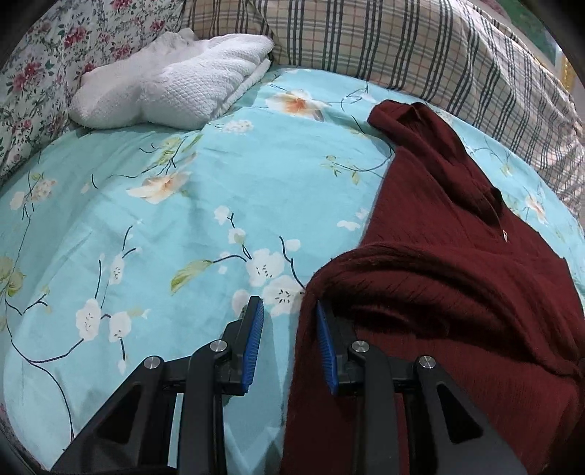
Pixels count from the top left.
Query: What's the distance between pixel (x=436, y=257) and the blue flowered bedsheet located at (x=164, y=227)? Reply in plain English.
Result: The distance of pixel (x=436, y=257) from the blue flowered bedsheet located at (x=164, y=227) is about 18.0 cm.
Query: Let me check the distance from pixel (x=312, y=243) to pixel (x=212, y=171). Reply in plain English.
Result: The direct distance between pixel (x=312, y=243) and pixel (x=212, y=171) works out to 10.6 cm.
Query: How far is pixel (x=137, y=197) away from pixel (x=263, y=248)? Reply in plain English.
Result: The distance separating pixel (x=137, y=197) and pixel (x=263, y=248) is roughly 12.3 cm.
